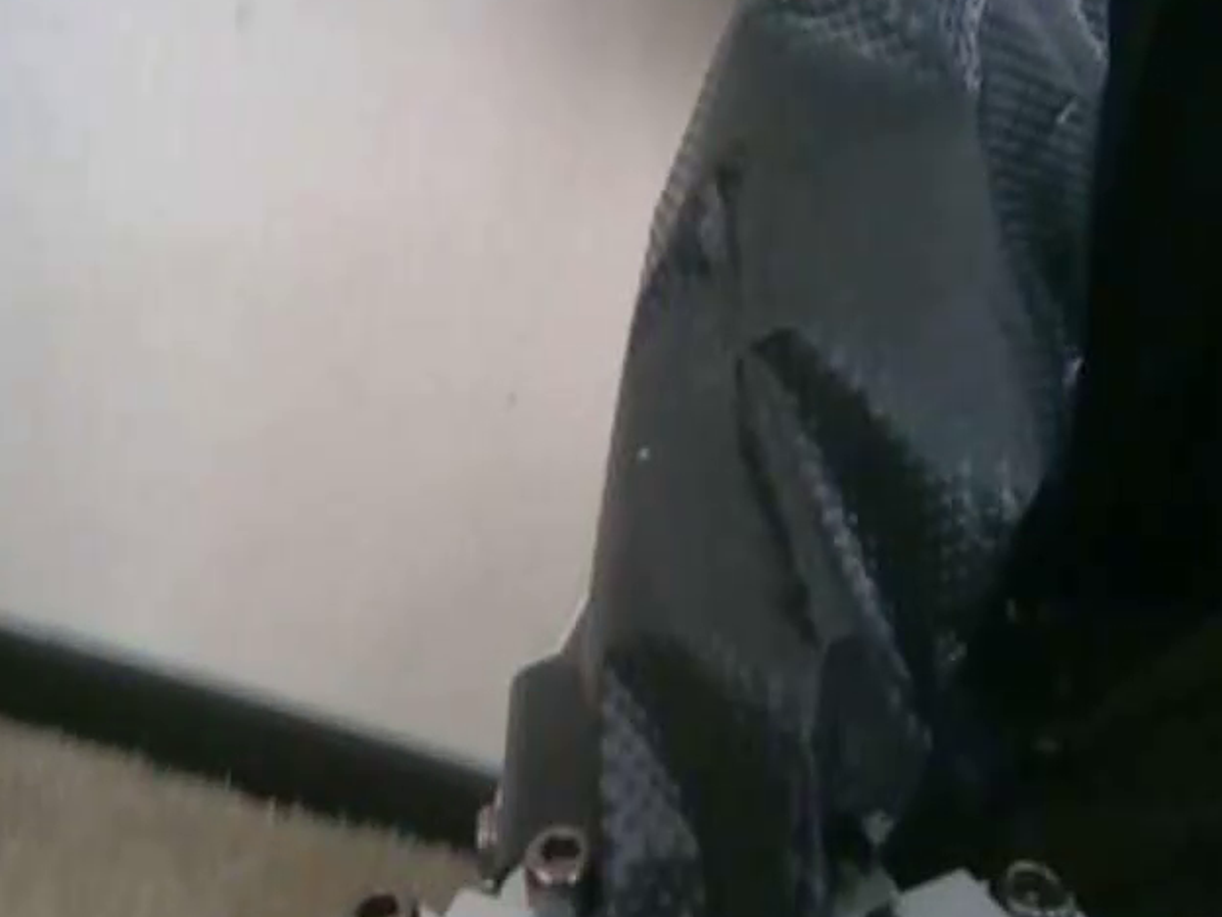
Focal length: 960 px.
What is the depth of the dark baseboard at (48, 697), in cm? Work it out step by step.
Real size ≈ 4.8 cm
Opposite edges: (40, 727), (65, 642)
Apparent size = sqrt((65 - 40)^2 + (727 - 642)^2) = 89 px
Depth = focal length * real size / apparent size = 960 * 4.8 / 89 = 51.8 cm
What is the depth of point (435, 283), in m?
0.411
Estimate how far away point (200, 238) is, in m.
0.401
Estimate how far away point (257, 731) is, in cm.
54.6
